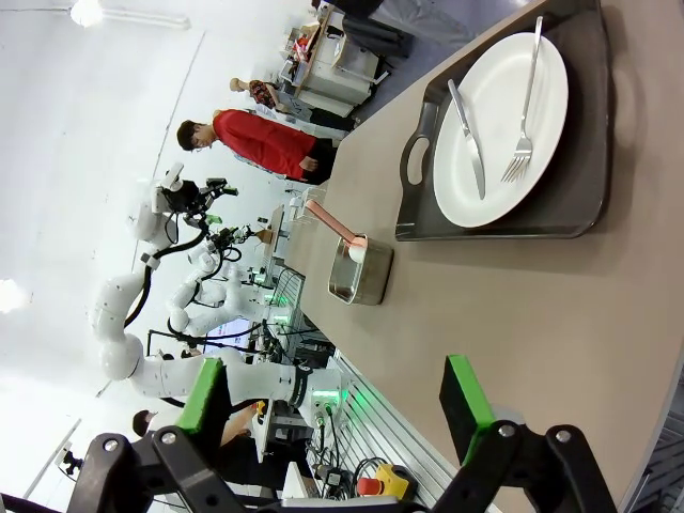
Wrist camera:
**Question:** So how far away from us is the plate at (502, 128) in this picture? Reply in plain English.
**Answer:** In camera coordinates, the plate at (502, 128) has a depth of 1.4 ft.

**Question:** Now find how far pixel (367, 151) is from the plate at (502, 128). Reply in plain English.
**Answer:** The distance separating the plate at (502, 128) and pixel (367, 151) is roughly 1.9 ft.

**Question:** Compared with pixel (602, 353), is pixel (367, 151) farther from the camera? Yes or no?
**Answer:** Yes.

**Question:** Which is closest to the camera between pixel (650, 381) and pixel (34, 271)? Reply in plain English.
**Answer:** Out of pixel (650, 381) and pixel (34, 271), closest to the camera is pixel (650, 381).

**Question:** Pixel (217, 78) is less than 8 ft from camera, true? Yes or no?
**Answer:** No.

**Question:** Need depth of pixel (25, 263) from the camera. Reply in plain English.
**Answer:** In camera coordinates, pixel (25, 263) has a depth of 13.0 ft.

